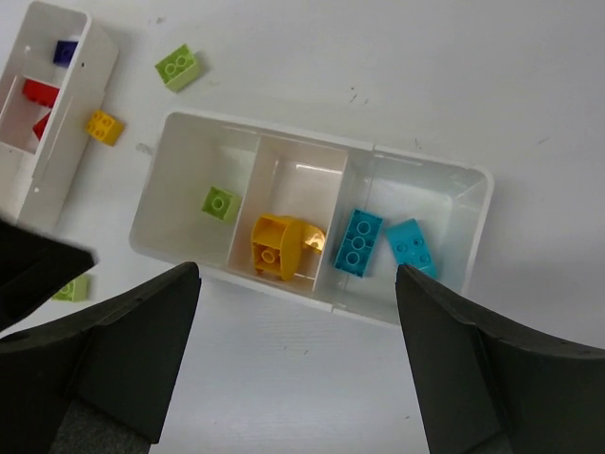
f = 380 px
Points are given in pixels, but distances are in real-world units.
Straight-line distance, the spot at [369, 189] to the spot at [441, 41]: seven inches.
The real-world distance between the spot at [252, 373] and the spot at [110, 402] is approximately thirteen inches.
The estimated depth of the spot at [441, 41] from the camera is sixteen inches.
In terms of distance to the camera, between the spot at [477, 381] and the spot at [252, 373] the larger belongs to the spot at [252, 373].
The estimated depth of the spot at [275, 387] from the camera is sixteen inches.
Measured from the camera, the spot at [369, 189] is sixteen inches away.
Relative to the camera, the spot at [110, 402] sits at a depth of three inches.
From the viewpoint of this photo, the spot at [365, 203] is sixteen inches away.
